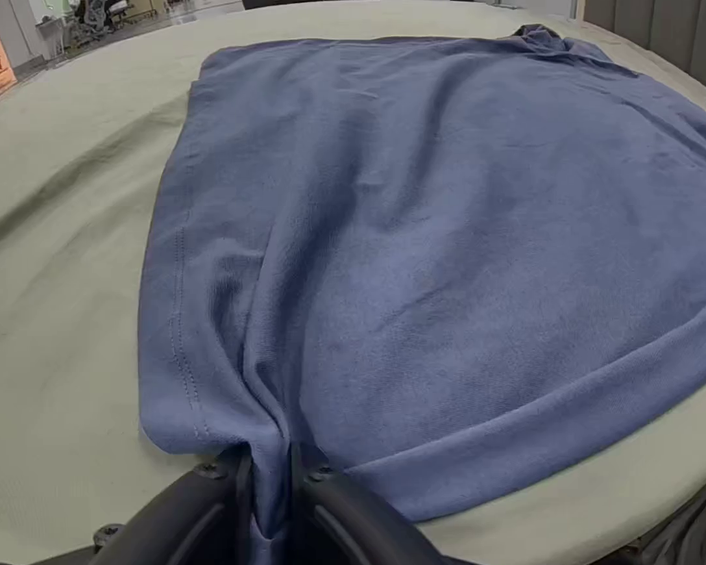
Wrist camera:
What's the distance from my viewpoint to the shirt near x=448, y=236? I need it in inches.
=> 6.5 inches.
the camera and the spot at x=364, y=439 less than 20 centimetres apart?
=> Yep.
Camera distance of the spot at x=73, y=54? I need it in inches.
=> 163.1 inches.
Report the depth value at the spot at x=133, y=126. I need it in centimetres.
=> 25.8 centimetres.
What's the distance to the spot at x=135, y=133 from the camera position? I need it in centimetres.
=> 24.8 centimetres.
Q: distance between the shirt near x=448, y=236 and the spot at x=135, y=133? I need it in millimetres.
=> 253 millimetres.
